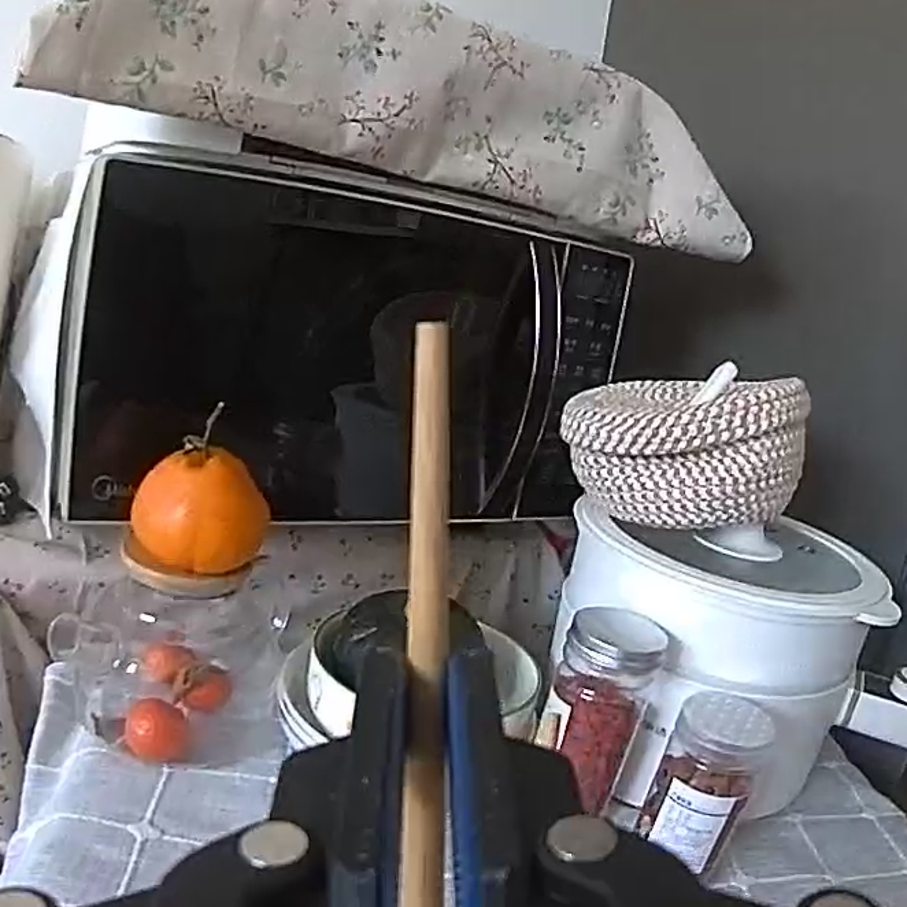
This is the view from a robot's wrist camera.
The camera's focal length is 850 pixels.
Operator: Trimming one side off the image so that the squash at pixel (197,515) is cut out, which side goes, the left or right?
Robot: Left
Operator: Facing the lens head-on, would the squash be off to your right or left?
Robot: Right
